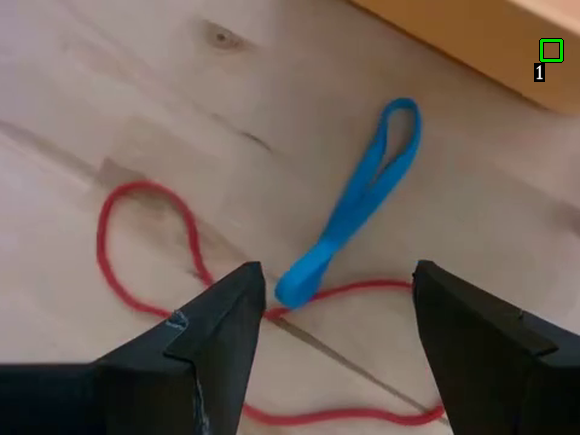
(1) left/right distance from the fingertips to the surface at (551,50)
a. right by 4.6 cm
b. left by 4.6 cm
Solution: a.
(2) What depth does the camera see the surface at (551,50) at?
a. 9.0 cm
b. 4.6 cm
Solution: a.
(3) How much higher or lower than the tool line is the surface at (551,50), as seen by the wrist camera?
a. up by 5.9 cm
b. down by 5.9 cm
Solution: a.
